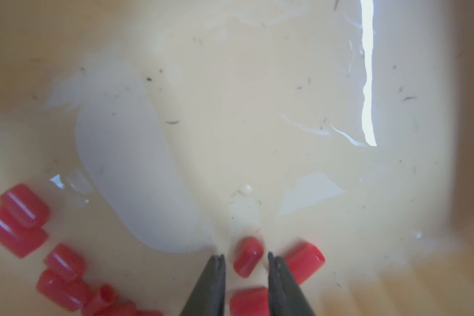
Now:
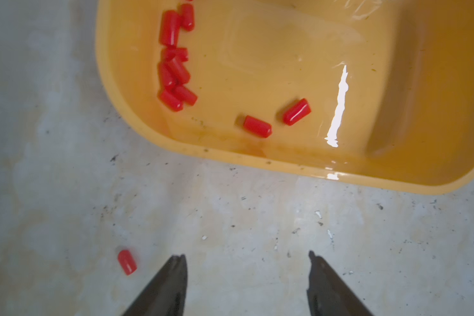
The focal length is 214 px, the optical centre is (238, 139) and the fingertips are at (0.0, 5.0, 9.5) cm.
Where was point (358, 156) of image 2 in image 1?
[440, 244]
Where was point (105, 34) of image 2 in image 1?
out of view
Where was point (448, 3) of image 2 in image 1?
out of view
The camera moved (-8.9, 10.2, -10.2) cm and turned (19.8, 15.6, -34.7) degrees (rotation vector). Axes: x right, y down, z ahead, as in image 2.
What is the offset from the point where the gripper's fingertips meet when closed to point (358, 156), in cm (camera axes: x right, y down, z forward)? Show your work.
Same point in image 1: (440, 244)
Lens distortion: small
Without the rotation = (440, 244) rotated by (-19.8, -15.6, 34.7) degrees = (276, 433)
Shift in y = 433 - 156 = 277 px
Pixels from centre = 433 - 139 = 294 px
Depth = (focal length × move down - pixels from centre × move ahead) / shift = (214 × 10.2 - 294 × (-10.2)) / 277 = (2182.8 - (-2998.8)) / 277 = 5181.6 / 277 = 18.7 cm
Right of the camera ≈ 10.4 cm
Down from the camera ≈ 1.3 cm
From the fingertips = (right, down, depth) - fingertips = (10.4, 1.3, 18.7) - (0.0, 5.0, 9.5) = (10.4, -3.7, 9.2) cm
Is that point where the fingertips would close? no
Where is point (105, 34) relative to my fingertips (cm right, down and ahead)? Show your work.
Same point in image 1: out of view, so can't triangulate
Estimated depth ≈ 10.0 cm
Right of the camera ≈ -6.3 cm
Down from the camera ≈ -4.6 cm
From the fingertips = (right, down, depth) - fingertips = (-6.3, -4.6, 10.0) - (0.0, 5.0, 9.5) = (-6.3, -9.6, 0.5) cm
Is that point where the fingertips would close? no
